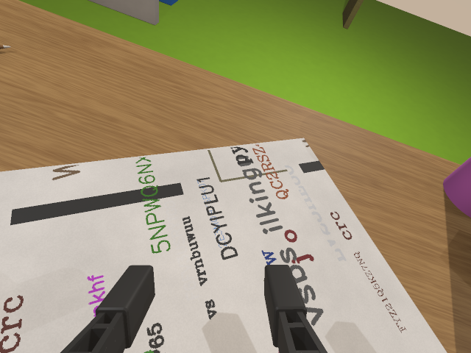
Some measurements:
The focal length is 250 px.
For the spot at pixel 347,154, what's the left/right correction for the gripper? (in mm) My estimate is 119 millimetres right.
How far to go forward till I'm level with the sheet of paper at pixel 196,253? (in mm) Roughly 50 millimetres ahead of the tips.
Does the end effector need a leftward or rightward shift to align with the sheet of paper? Left, no doubt.
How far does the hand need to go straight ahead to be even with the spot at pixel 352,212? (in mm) 101 millimetres more.
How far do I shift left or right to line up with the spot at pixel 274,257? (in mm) That's 36 millimetres right.
